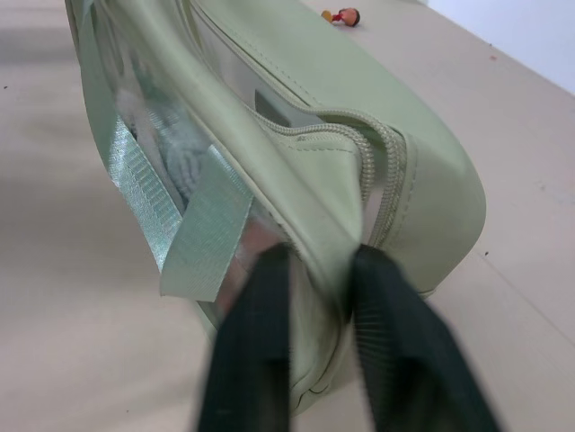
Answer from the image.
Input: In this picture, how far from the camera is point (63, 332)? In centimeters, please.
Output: 19.6
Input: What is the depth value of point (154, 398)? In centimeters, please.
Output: 18.4
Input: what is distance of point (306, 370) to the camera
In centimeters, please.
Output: 10.6
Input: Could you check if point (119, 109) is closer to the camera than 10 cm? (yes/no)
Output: no
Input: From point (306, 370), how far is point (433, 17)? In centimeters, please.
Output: 68.4
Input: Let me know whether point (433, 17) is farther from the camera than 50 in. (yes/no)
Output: no
